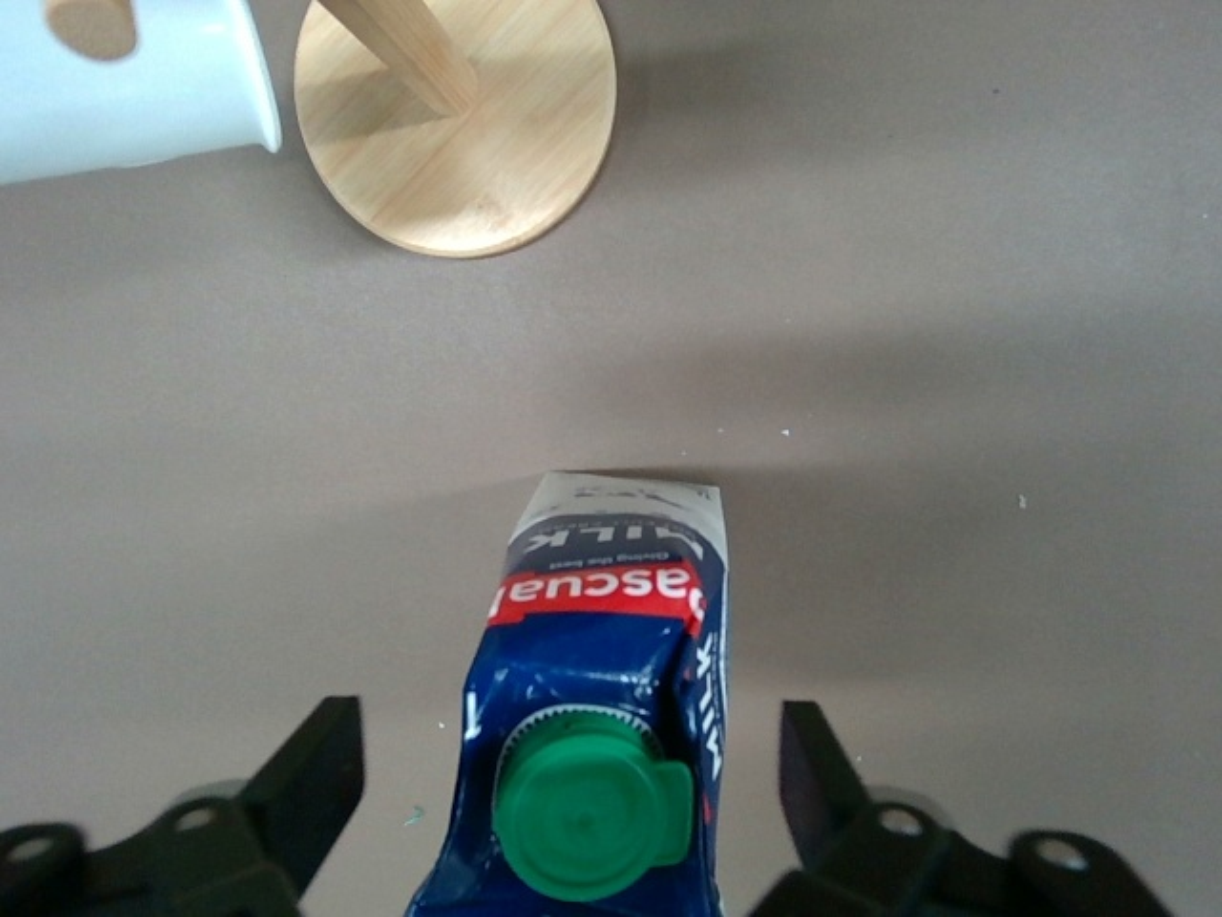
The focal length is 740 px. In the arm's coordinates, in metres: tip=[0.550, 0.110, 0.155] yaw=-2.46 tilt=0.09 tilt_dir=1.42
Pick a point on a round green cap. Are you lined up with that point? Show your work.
Round green cap: at (592, 812)
Spot straight below the gripper: (570, 746)
Error right in the image: about 0.010 m
Error up in the image: about 0.009 m, after correcting for the viewing angle (in raw pixels, the point is below the landing spot)
Image right, in the arm's axes = (cos(yaw), sin(yaw)) = (cos(-2.46), sin(-2.46)) = (-0.777, -0.630)
Image up, in the arm's axes = (-sin(yaw), cos(yaw)) = (0.630, -0.777)
Move = error right * image right + error up * image up = 0.010 * (-0.777, -0.630) + 0.009 * (0.630, -0.777) = (-0.002, -0.013) m
Goal = tip + move = (0.550, 0.110) + (-0.002, -0.013) = (0.548, 0.097) m
Distance to move = sqrt((-0.002)^2 + (-0.013)^2) = 0.013 m
Lined up (within 0.02 m)? 0.013 < 0.02, so yes
